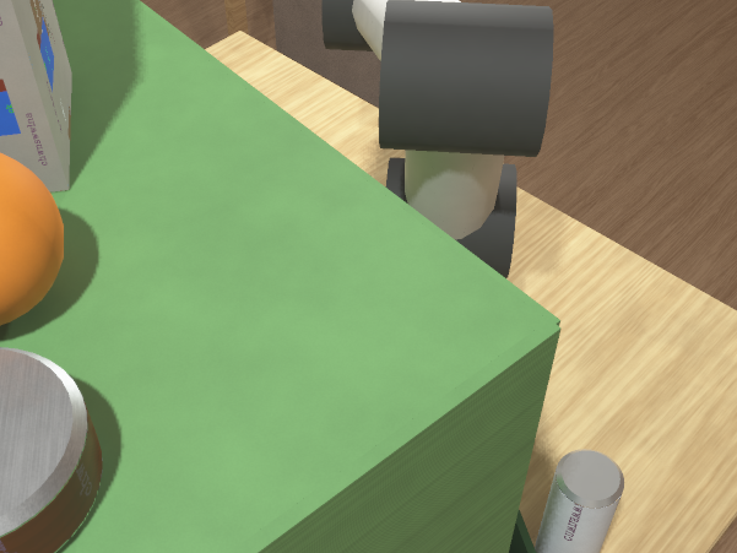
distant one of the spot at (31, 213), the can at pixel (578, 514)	The can at pixel (578, 514)
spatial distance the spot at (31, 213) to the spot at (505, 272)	577 millimetres
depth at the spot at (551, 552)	798 millimetres
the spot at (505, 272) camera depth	891 millimetres
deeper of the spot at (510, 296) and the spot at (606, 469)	The spot at (606, 469)
